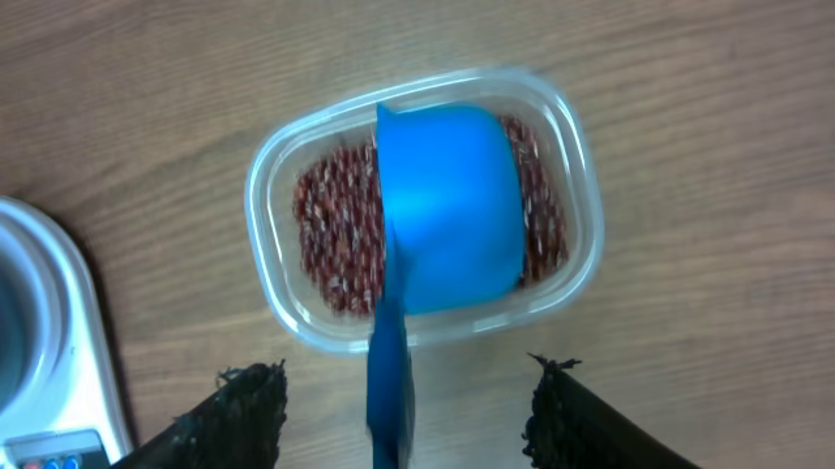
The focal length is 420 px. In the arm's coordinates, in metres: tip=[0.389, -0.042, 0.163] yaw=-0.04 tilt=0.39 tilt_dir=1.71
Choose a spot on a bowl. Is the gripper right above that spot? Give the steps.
Bowl: pixel (505, 90)
Spot straight below the gripper: (426, 316)
Gap right in the image ≈ 0.034 m
Gap up in the image ≈ 0.095 m
Image right, in the arm's axes = (cos(yaw), sin(yaw)) = (cos(-0.04), sin(-0.04)) = (0.999, -0.040)
Image up, in the arm's axes = (-sin(yaw), cos(yaw)) = (0.040, 0.999)
Move = gap right · image right + gap up · image up = 0.034 · (0.999, -0.040) + 0.095 · (0.040, 0.999) = (0.038, 0.094) m
Goal = tip + move = (0.389, -0.042) + (0.038, 0.094) = (0.427, 0.052) m
Length of the move = √(0.038² + 0.094²) = 0.101 m
Lined up (within 0.02 m)? 0.101 ≥ 0.02, so no
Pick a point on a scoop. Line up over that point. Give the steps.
Scoop: pixel (450, 193)
Spot straight below the gripper: (426, 316)
Gap right in the image ≈ 0.008 m
Gap up in the image ≈ 0.046 m
Image right, in the arm's axes = (cos(yaw), sin(yaw)) = (cos(-0.04), sin(-0.04)) = (0.999, -0.040)
Image up, in the arm's axes = (-sin(yaw), cos(yaw)) = (0.040, 0.999)
Move = gap right · image right + gap up · image up = 0.008 · (0.999, -0.040) + 0.046 · (0.040, 0.999) = (0.010, 0.046) m
Goal = tip + move = (0.389, -0.042) + (0.010, 0.046) = (0.399, 0.004) m
Length of the move = √(0.010² + 0.046²) = 0.047 m
Lined up before moving (within 0.02 m)? 0.047 ≥ 0.02, so no
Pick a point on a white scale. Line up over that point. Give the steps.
White scale: pixel (61, 417)
Spot straight below the gripper: (426, 316)
Gap right in the image ≈ -0.237 m
Gap up in the image ≈ -0.093 m
Image right, in the arm's axes = (cos(yaw), sin(yaw)) = (cos(-0.04), sin(-0.04)) = (0.999, -0.040)
Image up, in the arm's axes = (-sin(yaw), cos(yaw)) = (0.040, 0.999)
Move = gap right · image right + gap up · image up = -0.237 · (0.999, -0.040) + (-0.093) · (0.040, 0.999) = (-0.240, -0.083) m
Goal = tip + move = (0.389, -0.042) + (-0.240, -0.083) = (0.149, -0.125) m
Length of the move = √((-0.240)² + (-0.083)²) = 0.254 m
Lined up before moving (within 0.02 m)? 0.254 ≥ 0.02, so no
